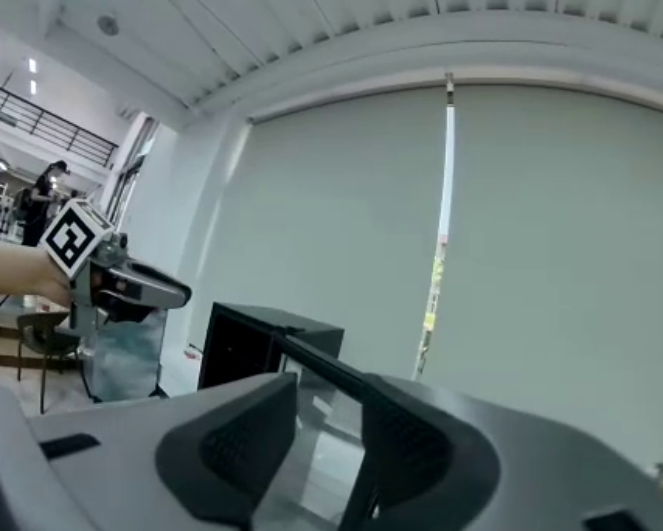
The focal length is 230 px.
Q: When you look at this picture and think about how far things are from the camera, which would you say is nearer, the spot at pixel (382, 253) or the spot at pixel (517, 334)? Answer in a sentence.
A: When the spot at pixel (382, 253) and the spot at pixel (517, 334) are compared by distance to the camera, the closer is the spot at pixel (517, 334).
Q: So how far away from us is the spot at pixel (204, 111) in this picture? Answer in a sentence.
A: In this image, the depth of the spot at pixel (204, 111) is roughly 81.9 inches.
Q: Please report the distance between the lens and the black fridge located at (244, 337). Answer in a sentence.
A: Along the camera's viewing axis, the black fridge located at (244, 337) is 34.9 inches out.
Q: Given the spot at pixel (157, 216) and the spot at pixel (471, 261), return the one closer to the camera. Answer in a sentence.
A: Out of the spot at pixel (157, 216) and the spot at pixel (471, 261), closest to the camera is the spot at pixel (471, 261).
Q: depth of the spot at pixel (426, 263)
Tell me briefly.
A: The spot at pixel (426, 263) sits 42.2 inches from the camera.
